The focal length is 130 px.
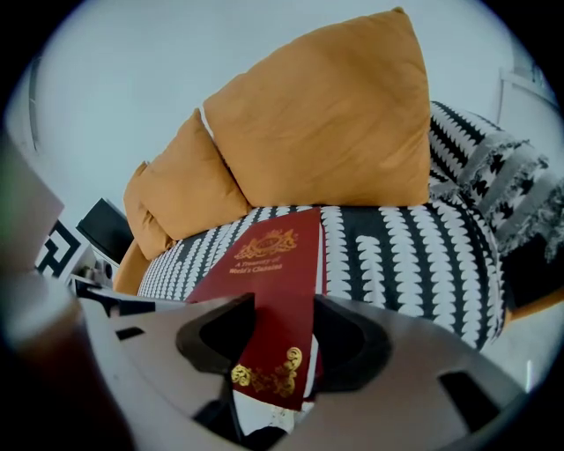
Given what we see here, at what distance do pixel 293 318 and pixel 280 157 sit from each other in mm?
278

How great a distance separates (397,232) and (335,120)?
0.724ft

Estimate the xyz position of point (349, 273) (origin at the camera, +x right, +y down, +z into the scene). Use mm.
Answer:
(109, 74, 199)

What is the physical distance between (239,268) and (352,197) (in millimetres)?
250

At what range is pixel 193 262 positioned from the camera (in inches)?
16.25

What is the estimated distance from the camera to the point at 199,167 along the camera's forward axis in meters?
0.334

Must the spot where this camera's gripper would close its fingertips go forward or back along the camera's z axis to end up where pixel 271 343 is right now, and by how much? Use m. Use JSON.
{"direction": "back", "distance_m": 0.027}

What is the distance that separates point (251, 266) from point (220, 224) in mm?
390

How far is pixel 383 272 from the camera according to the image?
17.3cm

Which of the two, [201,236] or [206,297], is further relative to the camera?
[201,236]

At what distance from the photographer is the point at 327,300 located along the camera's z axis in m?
0.077

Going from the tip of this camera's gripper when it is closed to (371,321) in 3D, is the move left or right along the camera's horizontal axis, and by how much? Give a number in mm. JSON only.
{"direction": "right", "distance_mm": 47}

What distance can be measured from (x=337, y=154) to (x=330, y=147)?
0.018 metres

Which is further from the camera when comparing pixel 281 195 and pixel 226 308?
pixel 281 195

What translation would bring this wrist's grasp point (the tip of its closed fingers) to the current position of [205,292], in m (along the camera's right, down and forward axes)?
(-0.080, 0.020, 0.024)

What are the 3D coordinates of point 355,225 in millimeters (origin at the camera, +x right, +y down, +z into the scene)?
(147, -7, 250)

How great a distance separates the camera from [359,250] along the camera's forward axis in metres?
0.215

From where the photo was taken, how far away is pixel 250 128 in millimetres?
237

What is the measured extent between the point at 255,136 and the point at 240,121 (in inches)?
1.96

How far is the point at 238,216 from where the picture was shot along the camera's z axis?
1.456ft

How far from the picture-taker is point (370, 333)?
40mm

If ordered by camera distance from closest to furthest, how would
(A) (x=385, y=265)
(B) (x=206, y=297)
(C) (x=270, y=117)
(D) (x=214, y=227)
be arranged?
(B) (x=206, y=297), (A) (x=385, y=265), (C) (x=270, y=117), (D) (x=214, y=227)

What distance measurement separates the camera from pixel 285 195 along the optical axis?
33.6 cm

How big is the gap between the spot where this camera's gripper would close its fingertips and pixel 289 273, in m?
0.021

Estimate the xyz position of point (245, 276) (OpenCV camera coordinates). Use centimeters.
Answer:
(-3.9, 5.0, 13.1)

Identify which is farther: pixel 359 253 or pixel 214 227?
pixel 214 227

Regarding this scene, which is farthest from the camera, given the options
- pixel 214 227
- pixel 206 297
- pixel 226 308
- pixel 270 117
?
pixel 214 227
